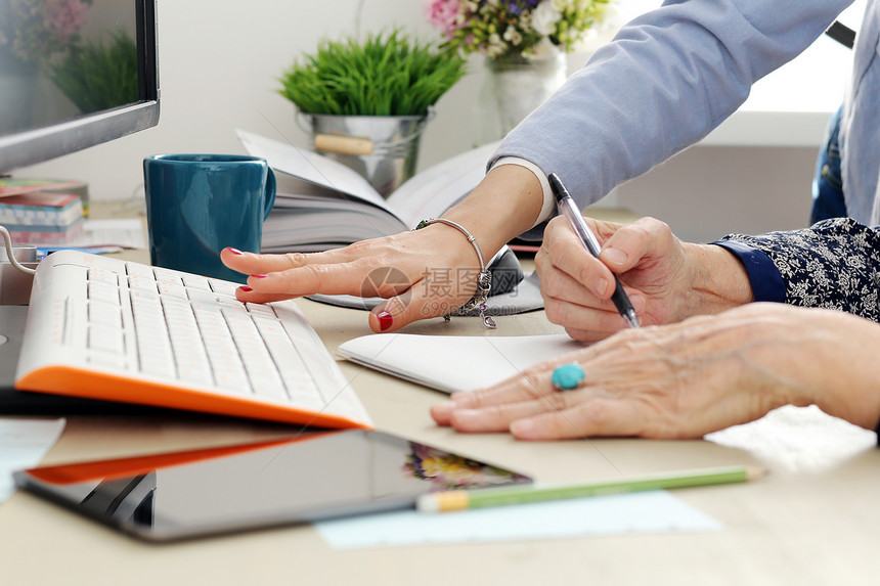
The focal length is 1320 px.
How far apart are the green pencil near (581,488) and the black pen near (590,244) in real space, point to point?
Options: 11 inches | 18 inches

11 inches

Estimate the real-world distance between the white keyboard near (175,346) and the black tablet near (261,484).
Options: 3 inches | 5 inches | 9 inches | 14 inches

5 inches

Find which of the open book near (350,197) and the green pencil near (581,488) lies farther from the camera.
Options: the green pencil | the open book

the open book

